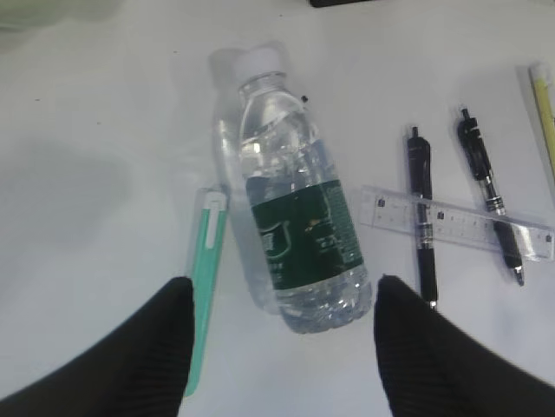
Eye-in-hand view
Operator: Once the picture is given a quarter turn to the right, is the green pen at x=214, y=208 positioned higher or lower than the bottle at x=323, y=287?
Robot: higher
Operator: If you push the green pen at x=214, y=208 sideways from its right side, as seen from the camera, does it move toward the gripper or away from the gripper?
Robot: away from the gripper
